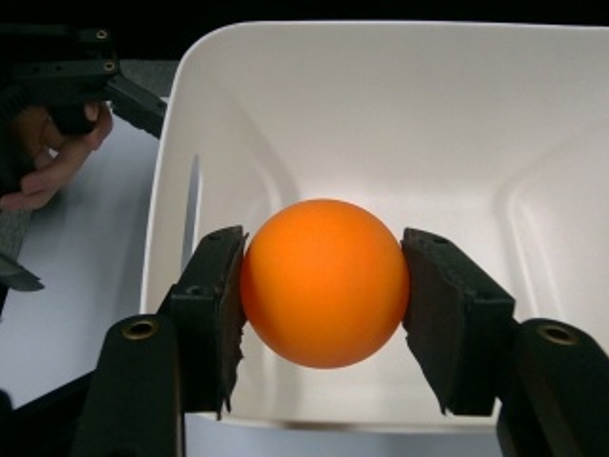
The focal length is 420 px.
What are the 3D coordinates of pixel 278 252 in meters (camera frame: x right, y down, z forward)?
(-0.006, 0.005, 0.088)

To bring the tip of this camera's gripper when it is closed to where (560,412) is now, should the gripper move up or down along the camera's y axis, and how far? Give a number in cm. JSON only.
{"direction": "down", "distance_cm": 1.6}

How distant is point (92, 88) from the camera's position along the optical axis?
20.7cm

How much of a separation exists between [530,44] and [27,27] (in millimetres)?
259

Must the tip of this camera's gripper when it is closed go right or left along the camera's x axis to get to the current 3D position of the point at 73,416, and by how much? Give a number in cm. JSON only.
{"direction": "left", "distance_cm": 3.8}

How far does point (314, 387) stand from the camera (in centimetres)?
26.5

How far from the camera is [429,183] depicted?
0.325m

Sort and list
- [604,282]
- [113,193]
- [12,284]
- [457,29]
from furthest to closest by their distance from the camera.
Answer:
[113,193]
[604,282]
[457,29]
[12,284]

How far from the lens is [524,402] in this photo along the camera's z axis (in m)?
0.066

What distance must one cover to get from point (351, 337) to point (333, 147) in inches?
8.64

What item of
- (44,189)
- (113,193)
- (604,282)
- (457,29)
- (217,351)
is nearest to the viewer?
(217,351)

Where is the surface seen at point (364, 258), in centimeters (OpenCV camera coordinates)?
(1.2, 0.6, 8.7)

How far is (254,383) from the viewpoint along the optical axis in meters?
0.264

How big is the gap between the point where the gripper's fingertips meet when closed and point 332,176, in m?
0.210

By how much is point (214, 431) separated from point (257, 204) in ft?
0.516

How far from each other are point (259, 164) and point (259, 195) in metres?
0.027

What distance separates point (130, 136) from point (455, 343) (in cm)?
33.7

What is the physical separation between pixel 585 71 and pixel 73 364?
35.5 centimetres

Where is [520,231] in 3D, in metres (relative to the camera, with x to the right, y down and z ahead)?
(0.163, 0.002, 0.323)

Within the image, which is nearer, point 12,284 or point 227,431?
point 12,284

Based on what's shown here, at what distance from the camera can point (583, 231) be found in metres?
0.285

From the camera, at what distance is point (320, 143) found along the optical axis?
285 millimetres

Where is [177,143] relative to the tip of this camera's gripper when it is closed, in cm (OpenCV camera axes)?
(-5.8, -4.4, 6.7)

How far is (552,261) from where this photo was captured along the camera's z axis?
1.004ft

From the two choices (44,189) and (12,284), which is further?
(44,189)

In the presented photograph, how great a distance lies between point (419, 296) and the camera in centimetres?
9.0

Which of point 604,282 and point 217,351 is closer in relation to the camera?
point 217,351
